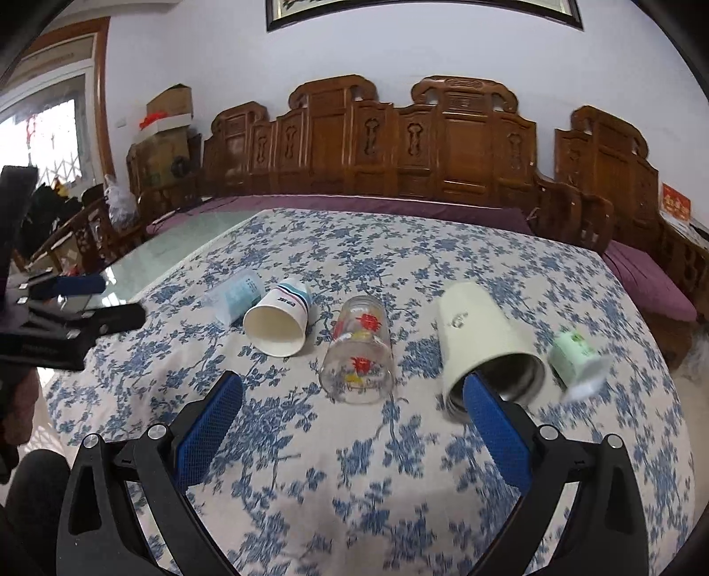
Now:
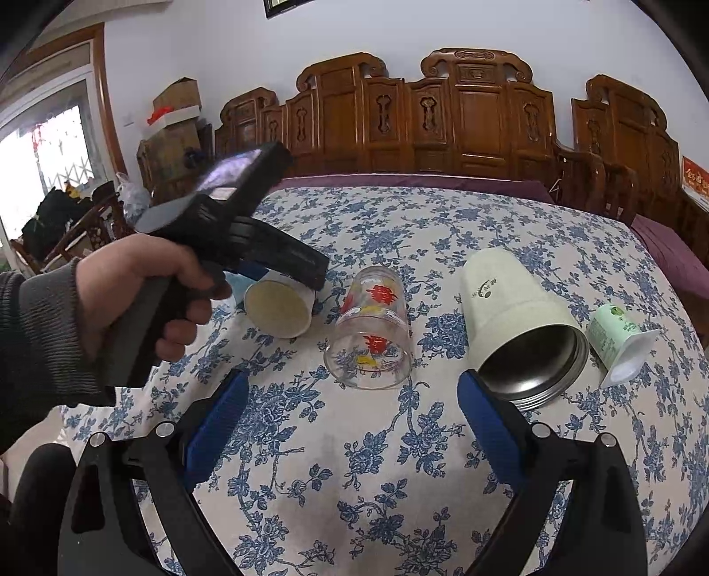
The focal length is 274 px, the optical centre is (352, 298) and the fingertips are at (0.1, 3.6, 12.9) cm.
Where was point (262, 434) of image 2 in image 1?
[262, 442]
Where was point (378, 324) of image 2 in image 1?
[365, 348]
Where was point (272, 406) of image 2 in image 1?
[270, 417]
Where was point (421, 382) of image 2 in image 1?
[401, 398]
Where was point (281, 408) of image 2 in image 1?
[278, 419]
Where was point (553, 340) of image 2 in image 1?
[515, 364]
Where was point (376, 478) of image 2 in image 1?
[365, 479]
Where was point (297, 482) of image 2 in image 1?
[295, 484]
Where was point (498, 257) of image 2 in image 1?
[470, 291]
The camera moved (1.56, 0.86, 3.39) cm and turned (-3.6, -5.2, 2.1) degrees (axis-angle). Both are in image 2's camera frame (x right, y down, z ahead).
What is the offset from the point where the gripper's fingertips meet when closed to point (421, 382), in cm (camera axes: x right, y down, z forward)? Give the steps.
Match in image 1: (401, 398)
Lens distortion: small
Corrected for the turn = (401, 398) rotated by (3.6, 5.2, -2.1) degrees = (429, 378)
Parallax in x = 429 - 421 = 8 px, too small to triangulate
Depth ≈ 21.6 cm
Right of the camera ≈ 5.7 cm
Down from the camera ≈ 7.0 cm
Offset = (right, down, depth) - fingertips = (5.7, 7.0, 21.6) - (0.1, 3.6, 12.9) = (5.6, 3.4, 8.7) cm
Is that point where the fingertips would close? no
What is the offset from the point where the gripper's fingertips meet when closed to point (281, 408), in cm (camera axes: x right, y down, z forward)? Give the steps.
Match in image 1: (278, 419)
Lens distortion: too large to triangulate
Depth ≈ 21.4 cm
Right of the camera ≈ -6.1 cm
Down from the camera ≈ 9.4 cm
Offset = (right, down, depth) - fingertips = (-6.1, 9.4, 21.4) - (0.1, 3.6, 12.9) = (-6.2, 5.8, 8.5) cm
Is that point where the fingertips would close? no
